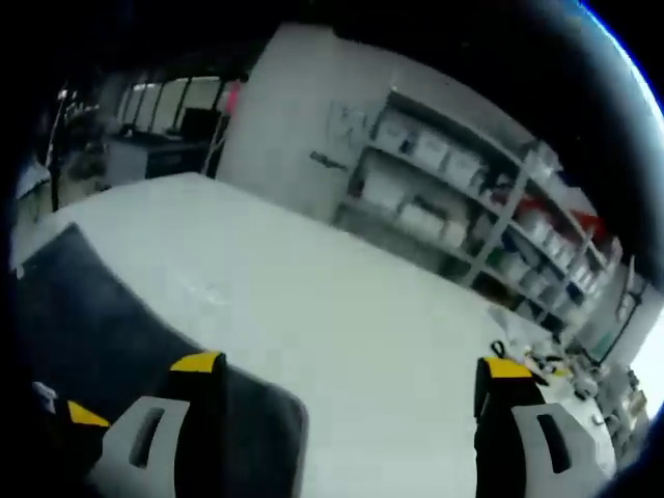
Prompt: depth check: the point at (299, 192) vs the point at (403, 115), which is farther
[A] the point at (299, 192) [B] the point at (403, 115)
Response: A

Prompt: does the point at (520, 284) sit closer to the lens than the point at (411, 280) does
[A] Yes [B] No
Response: B

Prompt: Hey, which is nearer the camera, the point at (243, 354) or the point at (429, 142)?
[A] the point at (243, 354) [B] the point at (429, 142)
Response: A

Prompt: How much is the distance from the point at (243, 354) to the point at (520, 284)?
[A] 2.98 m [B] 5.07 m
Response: A

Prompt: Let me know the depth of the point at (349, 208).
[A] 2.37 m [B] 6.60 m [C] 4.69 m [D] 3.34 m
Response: A

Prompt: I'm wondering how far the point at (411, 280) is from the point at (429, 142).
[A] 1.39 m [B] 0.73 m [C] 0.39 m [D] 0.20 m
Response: A

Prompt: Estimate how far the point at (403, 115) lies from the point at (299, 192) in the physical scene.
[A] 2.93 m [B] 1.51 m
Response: B

